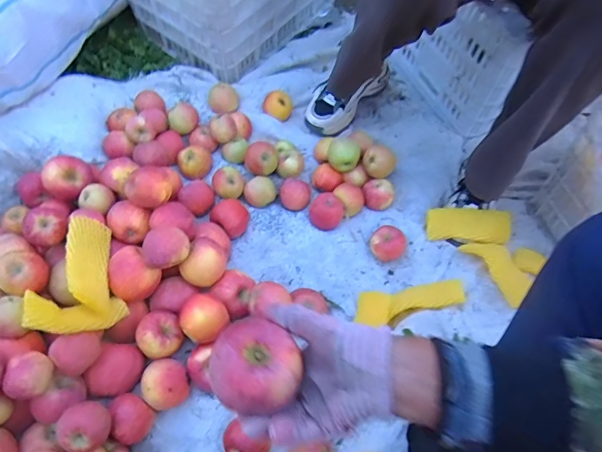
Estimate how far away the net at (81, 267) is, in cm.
66.7
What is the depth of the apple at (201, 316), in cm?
68.5
